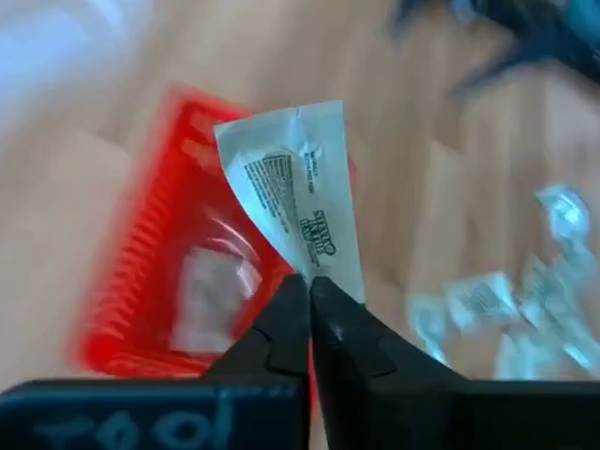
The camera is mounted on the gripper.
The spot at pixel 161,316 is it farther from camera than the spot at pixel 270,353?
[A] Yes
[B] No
[A]
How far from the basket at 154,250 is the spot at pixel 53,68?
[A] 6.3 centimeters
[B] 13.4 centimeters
[B]
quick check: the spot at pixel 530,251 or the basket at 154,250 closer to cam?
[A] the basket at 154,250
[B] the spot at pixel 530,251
[A]
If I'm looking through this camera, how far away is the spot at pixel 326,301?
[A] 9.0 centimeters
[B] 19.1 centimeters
[A]
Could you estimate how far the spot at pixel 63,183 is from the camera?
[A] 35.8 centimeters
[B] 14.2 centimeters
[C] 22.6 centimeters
[C]
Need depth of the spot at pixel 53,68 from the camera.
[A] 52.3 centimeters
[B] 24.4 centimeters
[B]
